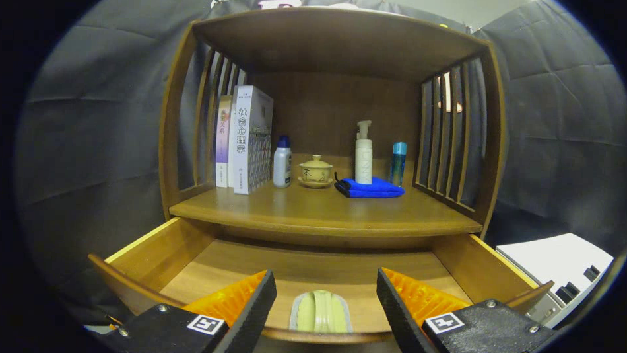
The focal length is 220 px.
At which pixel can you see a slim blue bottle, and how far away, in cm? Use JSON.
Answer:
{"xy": [398, 162], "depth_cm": 51.7}

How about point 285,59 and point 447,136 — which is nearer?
point 447,136

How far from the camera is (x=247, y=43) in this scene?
36.9 centimetres

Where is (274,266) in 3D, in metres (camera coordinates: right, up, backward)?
(-0.070, -0.178, -0.343)

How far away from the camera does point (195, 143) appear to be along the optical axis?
375mm

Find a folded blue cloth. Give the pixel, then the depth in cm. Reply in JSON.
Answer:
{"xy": [373, 188], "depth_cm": 45.6}

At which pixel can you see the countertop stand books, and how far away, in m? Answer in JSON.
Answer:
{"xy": [245, 139], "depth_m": 0.406}

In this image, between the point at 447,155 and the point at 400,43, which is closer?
the point at 400,43

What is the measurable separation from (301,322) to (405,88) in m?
0.692

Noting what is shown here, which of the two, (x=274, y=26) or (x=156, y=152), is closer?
(x=274, y=26)

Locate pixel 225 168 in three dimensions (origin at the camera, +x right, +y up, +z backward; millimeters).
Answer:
(-200, 22, -463)

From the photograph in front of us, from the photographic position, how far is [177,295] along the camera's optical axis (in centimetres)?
22.3

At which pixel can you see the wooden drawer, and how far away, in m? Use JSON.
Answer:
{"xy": [160, 252], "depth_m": 0.248}

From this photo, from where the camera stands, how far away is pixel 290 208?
1.180ft

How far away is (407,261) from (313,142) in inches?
17.08

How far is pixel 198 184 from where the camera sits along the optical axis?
401 millimetres

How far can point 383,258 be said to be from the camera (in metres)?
0.374

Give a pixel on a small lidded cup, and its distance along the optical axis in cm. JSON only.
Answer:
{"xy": [315, 171], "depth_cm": 49.9}

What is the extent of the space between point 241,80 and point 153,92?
0.557 m

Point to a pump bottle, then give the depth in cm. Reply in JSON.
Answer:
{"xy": [364, 152], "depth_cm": 52.5}

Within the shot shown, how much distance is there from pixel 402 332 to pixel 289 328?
19.2 cm

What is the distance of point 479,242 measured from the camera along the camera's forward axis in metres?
0.247

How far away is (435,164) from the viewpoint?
48.5 cm
